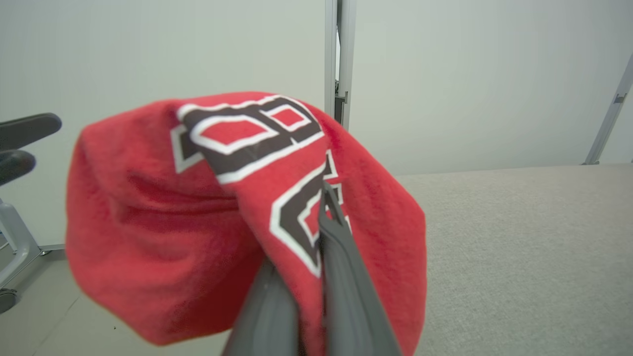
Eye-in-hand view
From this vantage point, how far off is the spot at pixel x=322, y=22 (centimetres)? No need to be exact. Maybe 60cm.
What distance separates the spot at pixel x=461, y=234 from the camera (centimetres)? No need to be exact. Looks like 33cm.
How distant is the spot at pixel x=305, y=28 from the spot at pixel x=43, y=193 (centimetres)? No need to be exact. My estimate is 88cm.
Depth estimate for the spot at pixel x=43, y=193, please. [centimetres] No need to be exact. 67cm from the camera.
